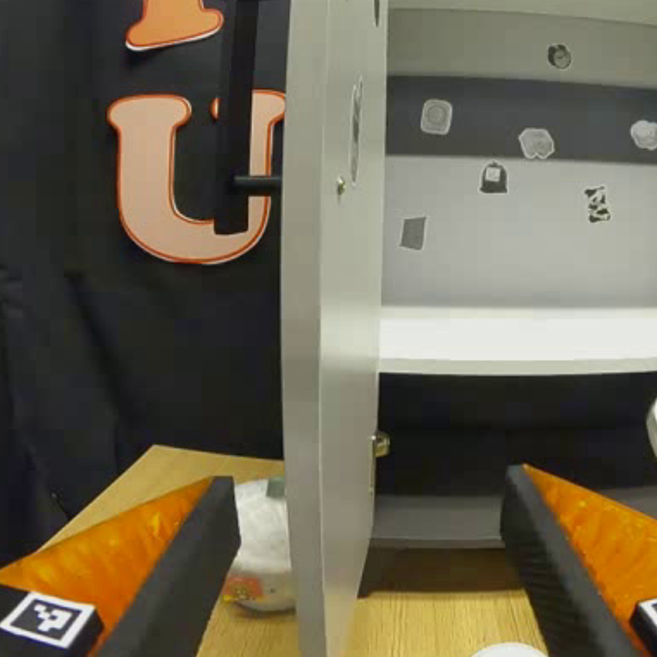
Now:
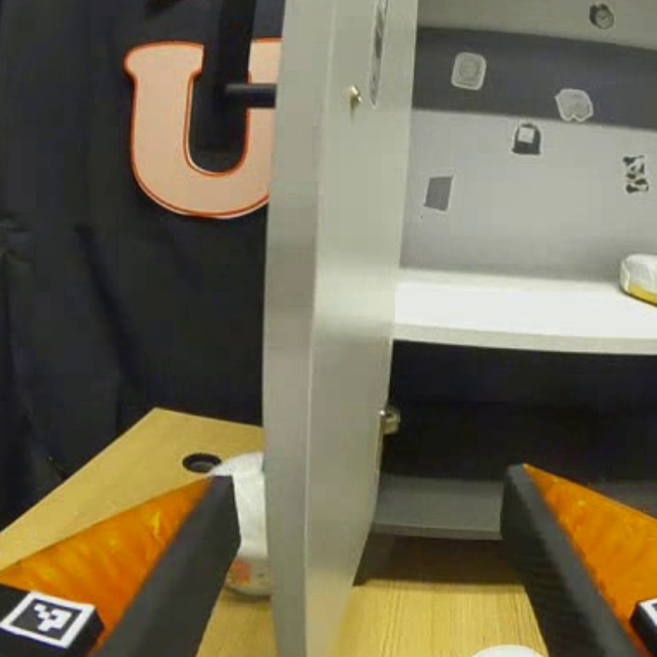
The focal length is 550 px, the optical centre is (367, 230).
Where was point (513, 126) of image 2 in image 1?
[479, 167]
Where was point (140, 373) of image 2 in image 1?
[136, 413]
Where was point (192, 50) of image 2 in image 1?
[174, 103]
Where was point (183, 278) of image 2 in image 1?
[175, 322]
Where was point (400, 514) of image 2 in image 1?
[399, 529]
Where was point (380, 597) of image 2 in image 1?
[384, 607]
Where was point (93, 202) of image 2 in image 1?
[83, 251]
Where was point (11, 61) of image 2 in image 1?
out of view
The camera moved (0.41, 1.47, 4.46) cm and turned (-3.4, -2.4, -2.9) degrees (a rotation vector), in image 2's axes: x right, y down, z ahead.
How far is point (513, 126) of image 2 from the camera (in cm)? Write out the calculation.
Same point in image 1: (479, 167)
Lens distortion: too large to triangulate
Depth by eye ~ 61.3 cm
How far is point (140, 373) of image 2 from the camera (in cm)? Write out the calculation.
Same point in image 1: (136, 413)
Lens distortion: too large to triangulate
Depth by eye ~ 85.1 cm
